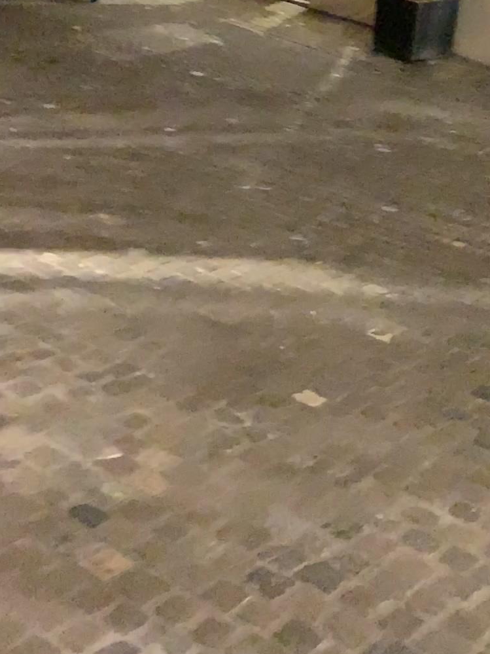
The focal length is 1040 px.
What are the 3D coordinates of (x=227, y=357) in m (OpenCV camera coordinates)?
(-0.06, 0.10, 3.38)

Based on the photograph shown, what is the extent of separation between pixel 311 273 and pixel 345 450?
1.46 m

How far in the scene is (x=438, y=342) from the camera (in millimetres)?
3750

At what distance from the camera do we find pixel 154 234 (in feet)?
14.6

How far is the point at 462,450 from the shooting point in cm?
299

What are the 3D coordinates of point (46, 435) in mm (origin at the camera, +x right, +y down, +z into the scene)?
(-519, 283, 2767)

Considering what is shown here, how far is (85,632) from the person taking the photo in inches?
80.6

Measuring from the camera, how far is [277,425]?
2.98m

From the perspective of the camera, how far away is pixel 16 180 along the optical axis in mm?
4863

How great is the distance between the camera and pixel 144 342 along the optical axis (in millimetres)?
3411

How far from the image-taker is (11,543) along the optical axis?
90.5 inches

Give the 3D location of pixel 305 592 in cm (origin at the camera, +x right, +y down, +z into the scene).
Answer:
(13, 57, 225)

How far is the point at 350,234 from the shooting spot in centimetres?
481
